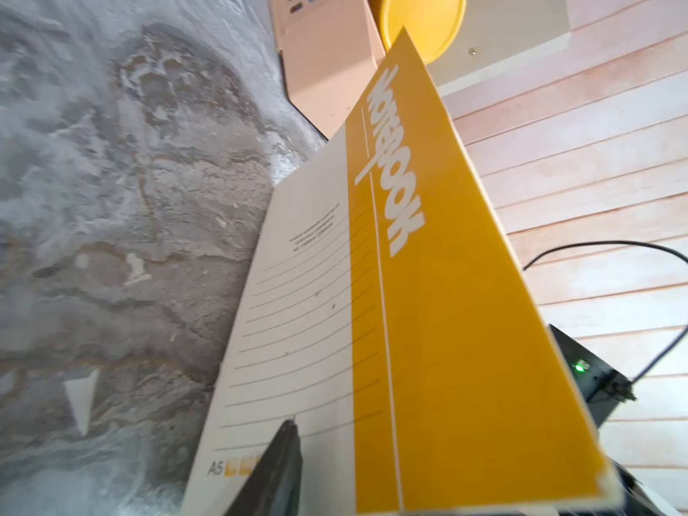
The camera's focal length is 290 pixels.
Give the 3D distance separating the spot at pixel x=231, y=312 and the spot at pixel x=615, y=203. About 63.6 centimetres.
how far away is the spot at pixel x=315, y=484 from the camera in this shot About 8.1 centimetres.
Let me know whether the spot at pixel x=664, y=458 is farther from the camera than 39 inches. No.
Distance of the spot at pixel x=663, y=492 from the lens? About 45.7 centimetres.
